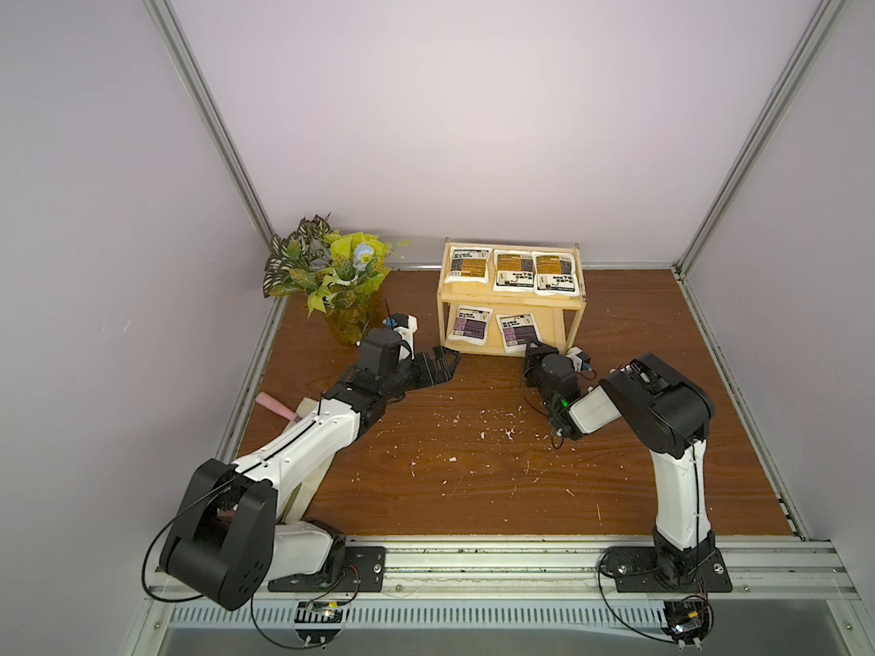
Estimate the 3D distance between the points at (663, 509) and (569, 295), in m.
0.421
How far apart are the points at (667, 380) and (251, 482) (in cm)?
54.1
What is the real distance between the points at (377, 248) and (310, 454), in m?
0.518
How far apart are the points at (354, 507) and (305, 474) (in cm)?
36.4
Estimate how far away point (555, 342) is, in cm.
104.5
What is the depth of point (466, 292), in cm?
90.1
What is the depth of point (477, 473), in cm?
86.2
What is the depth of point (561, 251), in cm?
97.5
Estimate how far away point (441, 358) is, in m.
0.765
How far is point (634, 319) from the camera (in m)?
1.127
